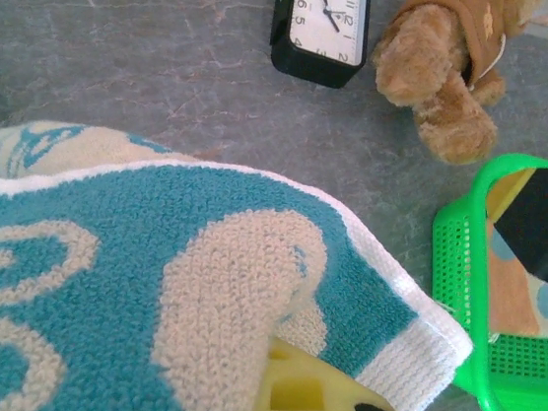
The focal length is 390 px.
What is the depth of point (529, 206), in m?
0.196
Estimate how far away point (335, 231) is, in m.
0.087
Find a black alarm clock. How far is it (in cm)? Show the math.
Pixel: (318, 34)
Opposite edges: (272, 28), (367, 35)
Apparent size = sqrt((367 - 272)^2 + (35 - 28)^2) = 95 px
Physical size: about 10.9 cm
Depth = focal length * physical size / apparent size = 390 * 10.9 / 95 = 44.7 cm
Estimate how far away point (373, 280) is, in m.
0.093
